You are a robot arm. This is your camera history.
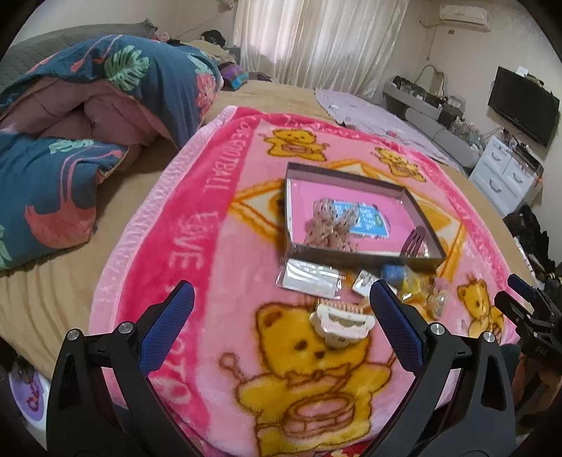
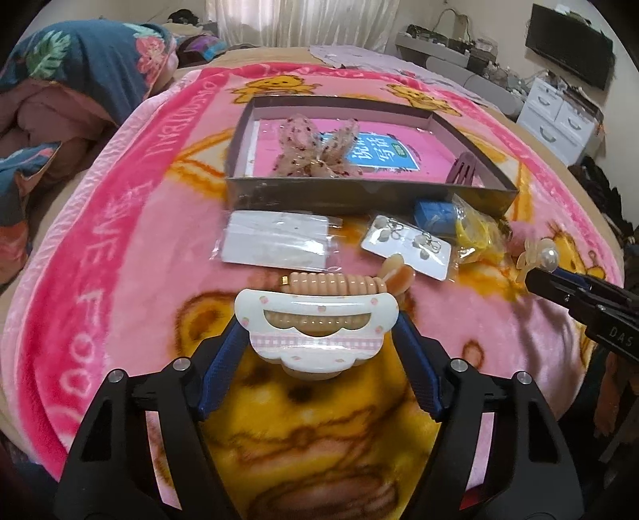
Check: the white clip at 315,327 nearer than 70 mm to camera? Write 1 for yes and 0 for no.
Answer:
0
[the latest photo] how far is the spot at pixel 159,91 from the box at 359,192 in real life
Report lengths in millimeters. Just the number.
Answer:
773
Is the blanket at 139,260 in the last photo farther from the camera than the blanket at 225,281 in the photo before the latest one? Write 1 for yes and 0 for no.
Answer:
0
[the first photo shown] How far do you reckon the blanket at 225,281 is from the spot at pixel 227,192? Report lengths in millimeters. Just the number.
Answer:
191
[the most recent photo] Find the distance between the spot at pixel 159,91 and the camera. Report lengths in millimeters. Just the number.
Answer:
516
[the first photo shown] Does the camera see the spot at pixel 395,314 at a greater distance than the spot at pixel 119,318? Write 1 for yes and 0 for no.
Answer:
0
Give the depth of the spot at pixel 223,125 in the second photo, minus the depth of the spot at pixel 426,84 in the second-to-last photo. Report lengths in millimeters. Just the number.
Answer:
-1847
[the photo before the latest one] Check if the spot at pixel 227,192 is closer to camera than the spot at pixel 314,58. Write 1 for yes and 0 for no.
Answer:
1
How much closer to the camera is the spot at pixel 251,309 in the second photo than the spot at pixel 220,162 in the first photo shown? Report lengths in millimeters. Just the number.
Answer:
363
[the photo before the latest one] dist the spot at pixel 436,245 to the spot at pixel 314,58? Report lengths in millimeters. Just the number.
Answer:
2727
